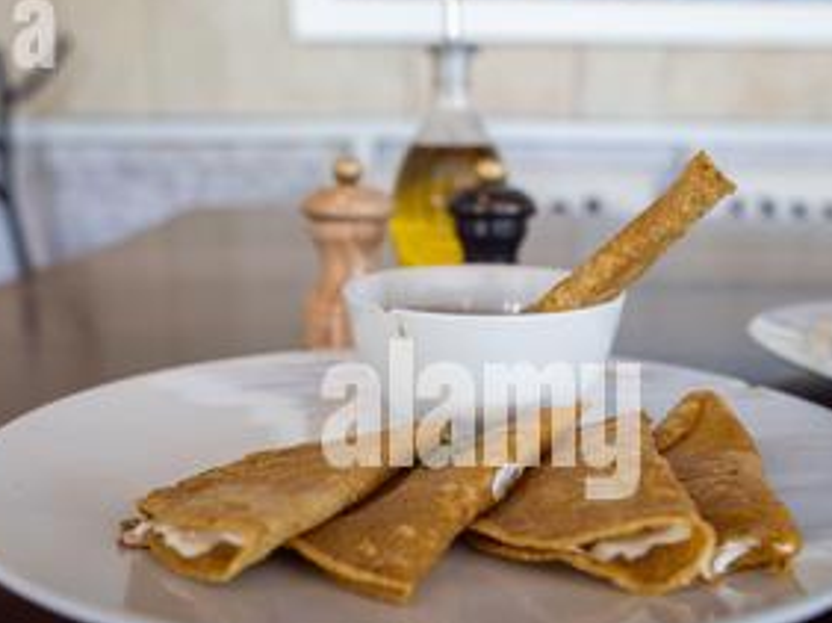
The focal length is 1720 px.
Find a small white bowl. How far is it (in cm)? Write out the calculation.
Pixel: (473, 320)
Endpoints: (349, 311), (618, 329)
Span in pixels = sqrt((618 - 349)^2 + (329 - 311)^2) = 270 px
Physical span ≈ 10.4 cm
Distance = focal length * physical span / span in pixels = 1720 * 10.4 / 270 = 66.3 cm
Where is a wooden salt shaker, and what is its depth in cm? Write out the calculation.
Pixel: (343, 249)
Endpoints: (323, 346), (355, 160)
Span in pixels = sqrt((355 - 323)^2 + (346 - 160)^2) = 189 px
Physical span ≈ 9.2 cm
Distance = focal length * physical span / span in pixels = 1720 * 9.2 / 189 = 83.7 cm
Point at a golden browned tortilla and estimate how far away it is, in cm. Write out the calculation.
Pixel: (246, 509)
Endpoints: (125, 544), (387, 462)
Span in pixels = sqrt((387 - 125)^2 + (544 - 462)^2) = 275 px
Physical span ≈ 8.7 cm
Distance = focal length * physical span / span in pixels = 1720 * 8.7 / 275 = 54.4 cm
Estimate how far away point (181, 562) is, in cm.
53.4
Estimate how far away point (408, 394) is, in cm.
67.2
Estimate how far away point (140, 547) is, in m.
0.550
